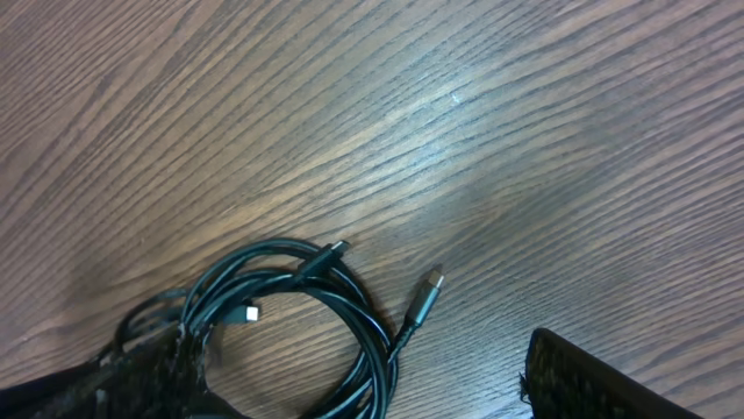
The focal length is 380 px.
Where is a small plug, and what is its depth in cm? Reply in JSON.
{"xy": [427, 295], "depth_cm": 20.5}
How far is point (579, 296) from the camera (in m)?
0.188
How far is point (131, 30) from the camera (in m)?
0.238
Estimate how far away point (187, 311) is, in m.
0.234
